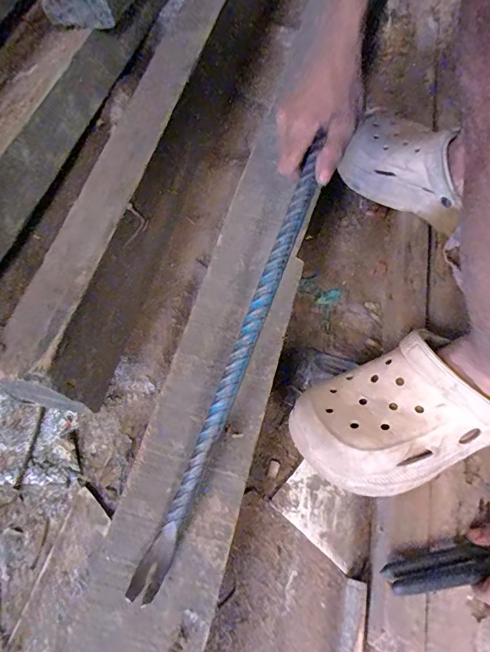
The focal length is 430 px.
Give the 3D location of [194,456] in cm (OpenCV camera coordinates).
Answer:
(-4.6, 11.9, 38.9)

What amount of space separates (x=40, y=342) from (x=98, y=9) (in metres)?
0.537

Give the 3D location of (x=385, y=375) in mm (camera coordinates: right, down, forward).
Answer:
(137, 49, 418)

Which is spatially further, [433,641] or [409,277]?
[409,277]

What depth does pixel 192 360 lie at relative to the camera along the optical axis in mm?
467

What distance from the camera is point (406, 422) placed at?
40.1 centimetres

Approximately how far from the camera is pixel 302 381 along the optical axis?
1.780ft

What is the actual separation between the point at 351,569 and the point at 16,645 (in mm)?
335

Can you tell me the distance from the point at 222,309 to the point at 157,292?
137 millimetres

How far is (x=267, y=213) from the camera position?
0.554m

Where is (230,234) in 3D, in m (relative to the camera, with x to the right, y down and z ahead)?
(-0.018, -0.117, 0.544)

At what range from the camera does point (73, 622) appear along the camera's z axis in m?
0.417

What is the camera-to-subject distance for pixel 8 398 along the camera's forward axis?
1.718 feet

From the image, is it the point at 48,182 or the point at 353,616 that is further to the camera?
the point at 48,182

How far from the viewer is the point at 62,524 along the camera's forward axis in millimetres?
456

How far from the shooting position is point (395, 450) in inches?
15.51

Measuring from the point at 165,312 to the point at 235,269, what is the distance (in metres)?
0.130

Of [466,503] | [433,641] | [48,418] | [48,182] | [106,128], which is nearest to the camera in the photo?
[433,641]

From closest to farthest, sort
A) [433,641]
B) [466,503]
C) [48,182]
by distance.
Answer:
[433,641] < [466,503] < [48,182]

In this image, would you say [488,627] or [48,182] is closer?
[488,627]

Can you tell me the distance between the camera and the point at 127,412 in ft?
1.724

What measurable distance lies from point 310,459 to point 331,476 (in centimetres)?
2.6

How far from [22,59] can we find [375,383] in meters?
0.752
